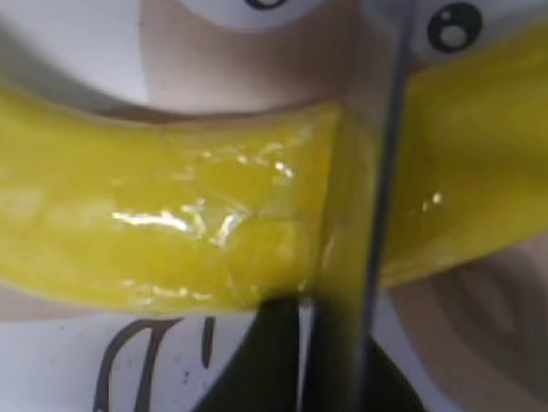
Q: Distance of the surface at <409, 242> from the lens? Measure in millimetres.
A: approx. 106 mm
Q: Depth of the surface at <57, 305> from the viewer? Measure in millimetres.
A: approx. 132 mm
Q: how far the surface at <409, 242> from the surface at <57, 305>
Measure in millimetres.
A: approx. 67 mm
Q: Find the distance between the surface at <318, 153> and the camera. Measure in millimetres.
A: approx. 108 mm
